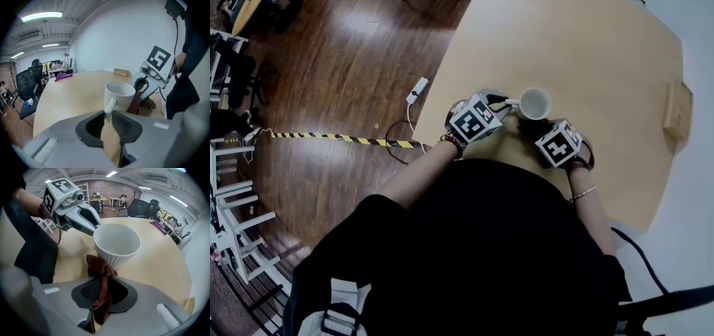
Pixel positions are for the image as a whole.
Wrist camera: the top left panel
<question>the camera and the dark red-brown cloth at (141,102) more than 0.4m apart?</question>
<answer>Nope.</answer>
<question>Can you estimate how far the dark red-brown cloth at (141,102) is from the white ribbed mug at (118,96), in metres? Just the number.</question>
<answer>0.110</answer>
<question>From the camera's viewpoint, is the spot at pixel (143,102) closer in than the white ribbed mug at (118,96)?</question>
<answer>Nope.</answer>
<question>So how far away from us is the spot at pixel (83,97) in this picture, in metres? Just the number.</question>
<answer>0.235</answer>
